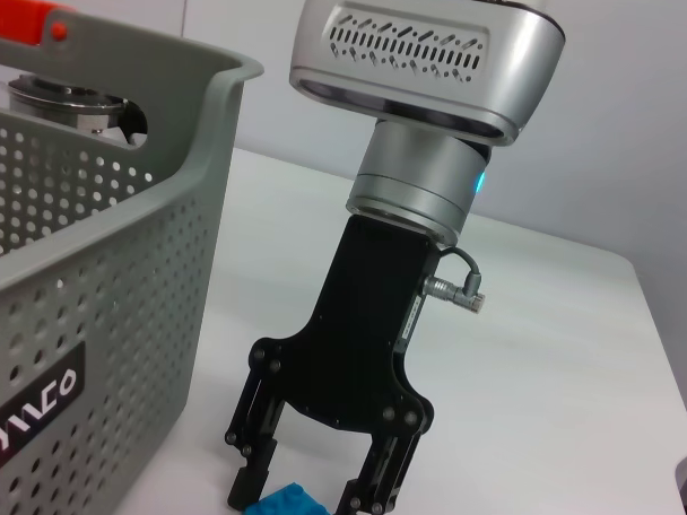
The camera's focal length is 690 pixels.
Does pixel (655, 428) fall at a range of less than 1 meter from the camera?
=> Yes
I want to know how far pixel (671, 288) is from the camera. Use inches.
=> 32.7 inches
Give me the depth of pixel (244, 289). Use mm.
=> 533 millimeters
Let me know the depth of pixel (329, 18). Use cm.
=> 26.3 centimeters
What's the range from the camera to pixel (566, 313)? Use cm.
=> 63.1 centimeters
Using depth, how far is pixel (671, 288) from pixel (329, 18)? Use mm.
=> 703 millimeters
